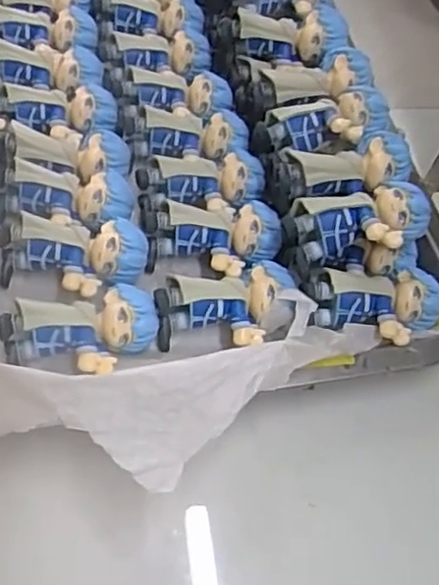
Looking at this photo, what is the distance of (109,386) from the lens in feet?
0.743

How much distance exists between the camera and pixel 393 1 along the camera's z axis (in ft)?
1.519

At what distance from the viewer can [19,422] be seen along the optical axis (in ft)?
0.742

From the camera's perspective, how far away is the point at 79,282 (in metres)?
0.282

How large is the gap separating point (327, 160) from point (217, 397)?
121 mm

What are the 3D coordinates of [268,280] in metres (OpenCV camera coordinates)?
(0.021, -0.005, 0.287)

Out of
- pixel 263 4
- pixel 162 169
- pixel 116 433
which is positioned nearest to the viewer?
pixel 116 433

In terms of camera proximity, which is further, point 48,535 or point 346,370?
point 346,370

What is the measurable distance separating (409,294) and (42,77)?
0.211m

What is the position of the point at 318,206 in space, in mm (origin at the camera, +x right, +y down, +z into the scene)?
(41, -36, 283)

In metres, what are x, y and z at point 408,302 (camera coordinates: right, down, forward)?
(0.079, 0.004, 0.286)

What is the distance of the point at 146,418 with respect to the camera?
0.226 m

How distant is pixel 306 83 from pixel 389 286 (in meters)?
0.108

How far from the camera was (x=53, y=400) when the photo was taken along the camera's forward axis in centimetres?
22.4

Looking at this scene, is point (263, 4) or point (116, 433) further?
point (263, 4)

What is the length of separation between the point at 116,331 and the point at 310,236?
92 mm

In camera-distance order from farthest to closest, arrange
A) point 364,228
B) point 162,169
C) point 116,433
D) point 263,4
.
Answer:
point 263,4
point 162,169
point 364,228
point 116,433

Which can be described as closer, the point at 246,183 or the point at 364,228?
the point at 364,228

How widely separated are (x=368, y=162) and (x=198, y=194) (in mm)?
78

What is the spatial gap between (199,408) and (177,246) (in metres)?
0.096

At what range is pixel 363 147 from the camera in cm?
30.2

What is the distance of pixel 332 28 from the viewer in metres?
0.338

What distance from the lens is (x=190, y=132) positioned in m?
0.330
